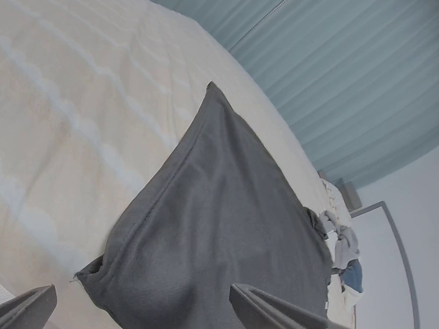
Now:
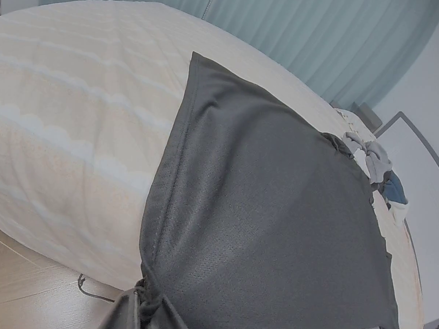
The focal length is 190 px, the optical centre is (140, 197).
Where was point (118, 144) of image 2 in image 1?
[57, 197]
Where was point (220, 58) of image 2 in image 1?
[231, 100]
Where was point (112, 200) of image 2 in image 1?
[30, 267]
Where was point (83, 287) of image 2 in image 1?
hidden
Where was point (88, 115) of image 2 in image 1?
[38, 141]
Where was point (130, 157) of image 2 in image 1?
[66, 220]
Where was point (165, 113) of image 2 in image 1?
[138, 162]
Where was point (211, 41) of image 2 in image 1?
[228, 78]
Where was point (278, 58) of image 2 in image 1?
[286, 114]
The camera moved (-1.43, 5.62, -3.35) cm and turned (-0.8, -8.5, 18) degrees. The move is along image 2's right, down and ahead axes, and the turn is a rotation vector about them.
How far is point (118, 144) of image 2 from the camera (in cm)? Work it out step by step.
Same point in image 1: (57, 197)
Lens distortion: small
Corrected for the turn = (57, 197) rotated by (0.8, 8.5, -18) degrees = (92, 215)
Shift in y = 215 - 144 = 71 px
Pixels from centre = 215 - 197 = 18 px
Depth = (focal length * move down - pixels from centre * move ahead) / shift = (190 * 5.62 - 18 * (-3.35)) / 71 = (1067.8 - (-60.3)) / 71 = 1128.1 / 71 = 15.9 cm
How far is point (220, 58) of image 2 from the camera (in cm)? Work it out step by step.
Same point in image 1: (231, 100)
Lens distortion: too large to triangulate
Estimated depth ≈ 39.5 cm
